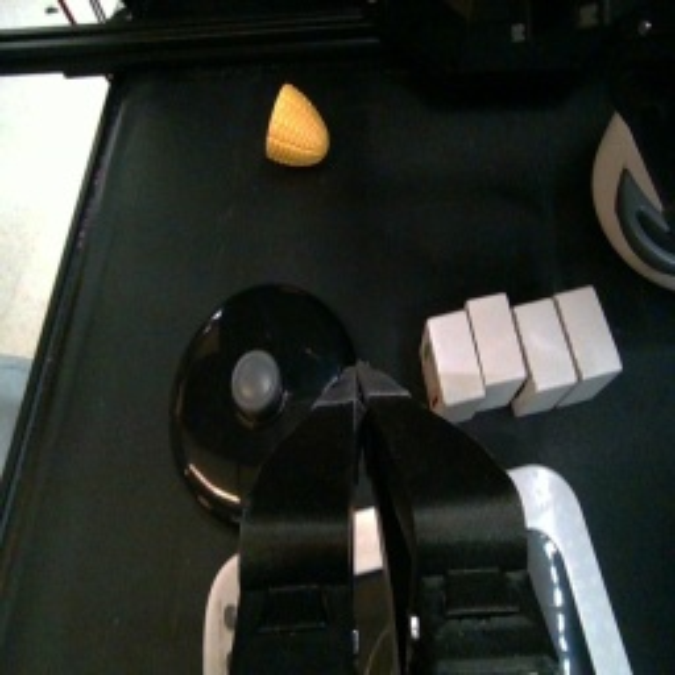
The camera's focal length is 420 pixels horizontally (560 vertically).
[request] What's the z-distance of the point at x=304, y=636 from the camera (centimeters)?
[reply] 6.6 centimeters
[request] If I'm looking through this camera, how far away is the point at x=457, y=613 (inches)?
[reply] 2.7 inches
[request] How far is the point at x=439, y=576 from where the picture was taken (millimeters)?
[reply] 72 millimeters
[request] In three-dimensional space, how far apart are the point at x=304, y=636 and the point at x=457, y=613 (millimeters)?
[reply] 25 millimeters
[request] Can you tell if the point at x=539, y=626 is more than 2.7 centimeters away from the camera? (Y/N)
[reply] Y
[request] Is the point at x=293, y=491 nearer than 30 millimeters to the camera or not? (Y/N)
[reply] N
